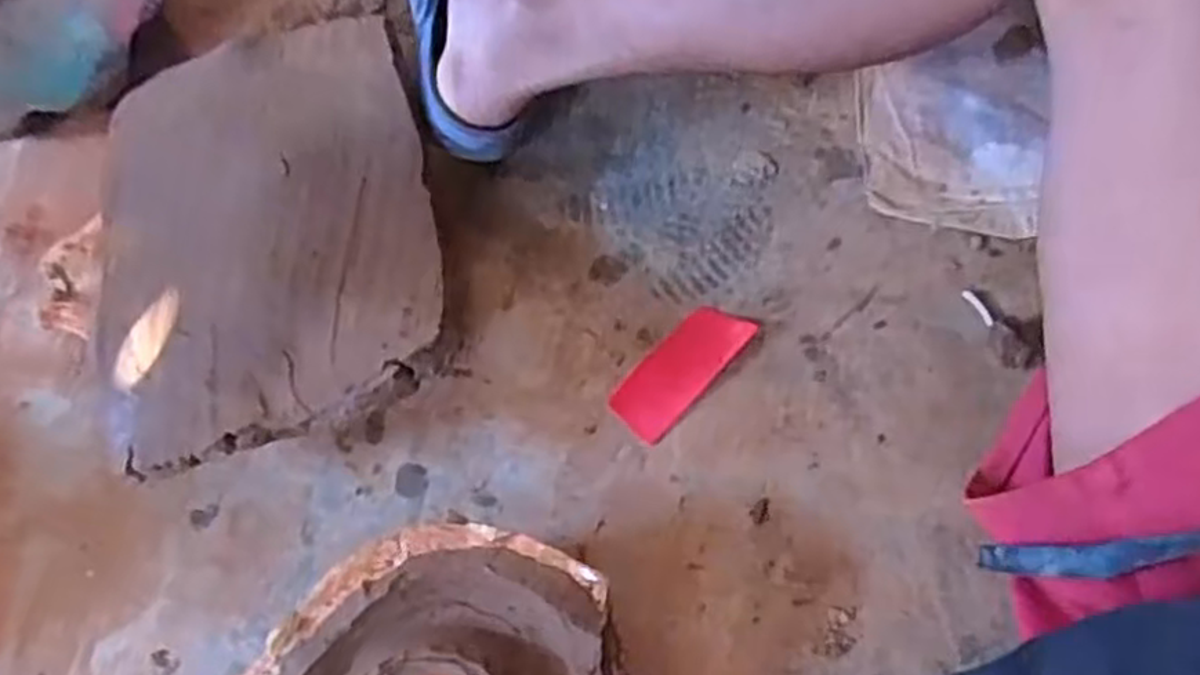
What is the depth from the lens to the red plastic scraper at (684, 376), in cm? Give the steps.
Edges: (745, 318), (635, 437)
Real size across the line of sight: about 11.3 cm
Size in the image = sqrt((745 - 635)^2 + (437 - 318)^2) = 162 px
Focal length: about 950 px
Depth = focal length * real size / size in the image = 950 * 11.3 / 162 = 66.3 cm
